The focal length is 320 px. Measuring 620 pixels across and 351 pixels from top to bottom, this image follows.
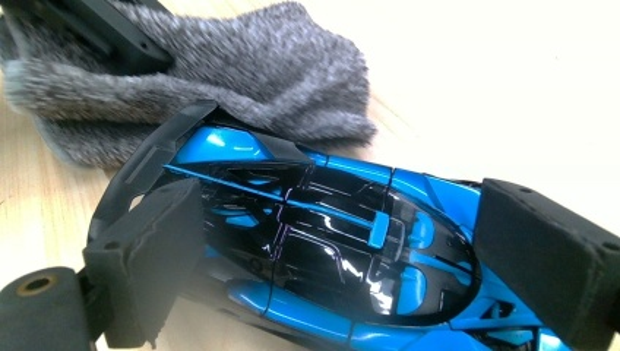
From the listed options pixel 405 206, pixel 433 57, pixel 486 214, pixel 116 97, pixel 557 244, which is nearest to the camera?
pixel 557 244

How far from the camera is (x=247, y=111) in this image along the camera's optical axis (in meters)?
0.131

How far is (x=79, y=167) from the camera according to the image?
0.155m

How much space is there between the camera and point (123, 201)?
0.097 metres

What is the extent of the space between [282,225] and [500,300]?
6.5 centimetres

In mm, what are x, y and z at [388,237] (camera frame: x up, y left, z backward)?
(-18, -23, -91)

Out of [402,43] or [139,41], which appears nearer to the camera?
[139,41]

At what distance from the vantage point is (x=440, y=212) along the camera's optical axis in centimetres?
10.5

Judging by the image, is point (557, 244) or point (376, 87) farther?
point (376, 87)

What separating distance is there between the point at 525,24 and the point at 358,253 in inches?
8.28

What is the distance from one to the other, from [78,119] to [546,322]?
172mm

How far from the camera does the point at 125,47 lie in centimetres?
12.1

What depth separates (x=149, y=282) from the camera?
6.3 centimetres

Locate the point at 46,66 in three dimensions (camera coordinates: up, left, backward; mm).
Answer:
(43, 103, -123)

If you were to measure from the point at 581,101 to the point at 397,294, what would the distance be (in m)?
0.155

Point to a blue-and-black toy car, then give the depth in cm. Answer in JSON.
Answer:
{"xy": [315, 247], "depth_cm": 9.1}

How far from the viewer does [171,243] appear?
7.0cm

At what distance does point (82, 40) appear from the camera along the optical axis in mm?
126
